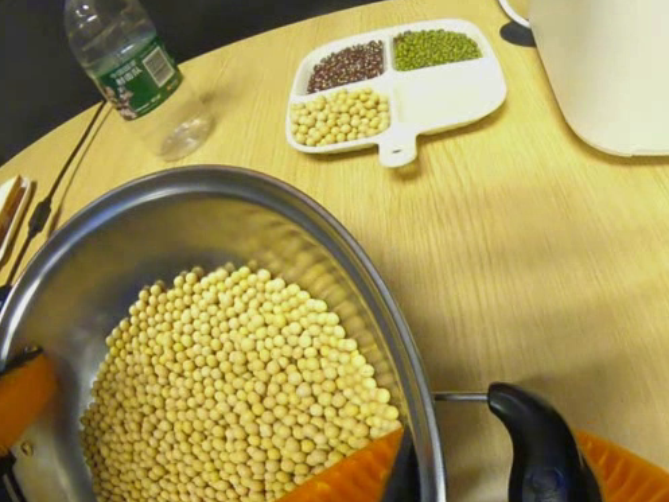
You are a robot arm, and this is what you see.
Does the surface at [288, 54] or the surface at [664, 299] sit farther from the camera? the surface at [288, 54]
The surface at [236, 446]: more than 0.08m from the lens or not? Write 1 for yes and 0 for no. 1
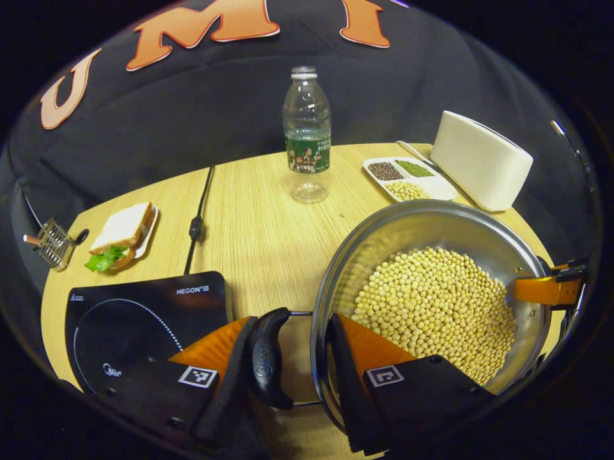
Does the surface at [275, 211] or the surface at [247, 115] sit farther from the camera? the surface at [247, 115]
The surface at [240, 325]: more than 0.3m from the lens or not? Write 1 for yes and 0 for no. 0
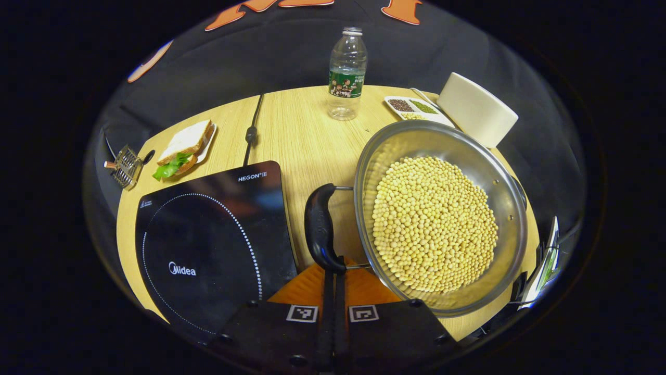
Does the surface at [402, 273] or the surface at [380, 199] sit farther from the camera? the surface at [380, 199]
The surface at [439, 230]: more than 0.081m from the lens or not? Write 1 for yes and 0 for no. 1
